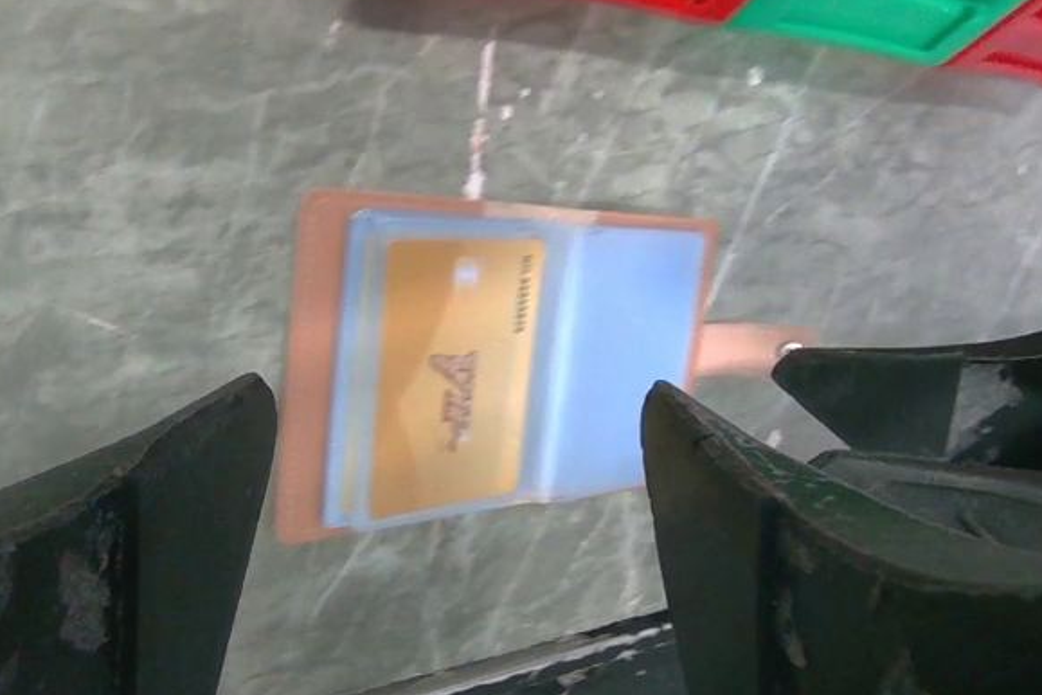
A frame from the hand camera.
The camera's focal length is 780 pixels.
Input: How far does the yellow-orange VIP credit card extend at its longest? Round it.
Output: 8 centimeters
